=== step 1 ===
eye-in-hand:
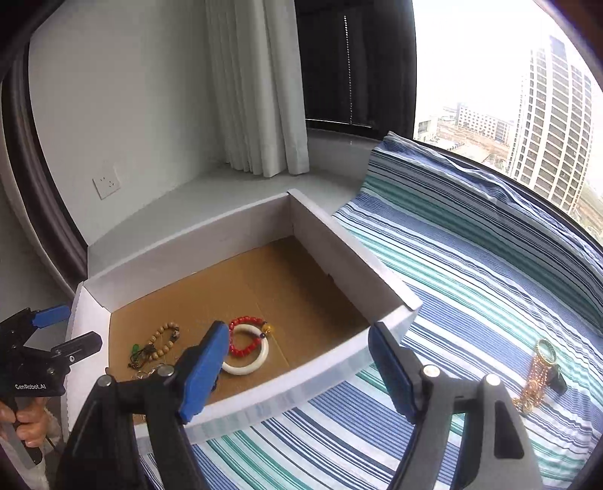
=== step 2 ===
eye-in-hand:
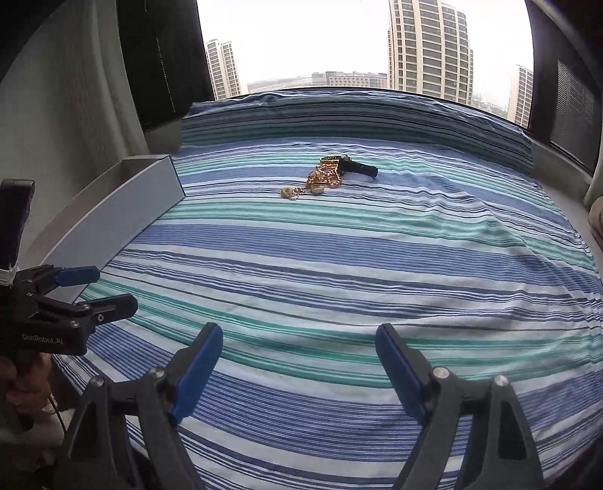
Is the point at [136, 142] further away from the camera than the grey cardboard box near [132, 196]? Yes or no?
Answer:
yes
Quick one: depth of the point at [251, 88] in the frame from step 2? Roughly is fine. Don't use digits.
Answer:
twenty-seven inches
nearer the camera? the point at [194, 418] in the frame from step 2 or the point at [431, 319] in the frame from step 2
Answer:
the point at [194, 418] in the frame from step 2
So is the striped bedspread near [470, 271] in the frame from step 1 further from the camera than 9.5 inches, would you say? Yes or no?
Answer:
yes
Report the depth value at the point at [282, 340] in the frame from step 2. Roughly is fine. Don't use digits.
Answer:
eight inches
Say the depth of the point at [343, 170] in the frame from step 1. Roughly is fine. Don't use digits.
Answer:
twenty-five inches
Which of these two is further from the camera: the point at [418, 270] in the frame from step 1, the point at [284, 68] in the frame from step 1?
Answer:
the point at [284, 68] in the frame from step 1
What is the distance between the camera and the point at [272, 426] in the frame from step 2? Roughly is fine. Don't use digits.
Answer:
six inches
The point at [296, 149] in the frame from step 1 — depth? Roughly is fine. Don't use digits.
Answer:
twenty-six inches
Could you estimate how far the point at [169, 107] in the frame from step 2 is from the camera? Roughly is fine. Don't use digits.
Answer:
twenty-nine inches
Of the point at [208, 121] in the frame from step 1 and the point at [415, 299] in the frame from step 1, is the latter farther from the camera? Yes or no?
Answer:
no
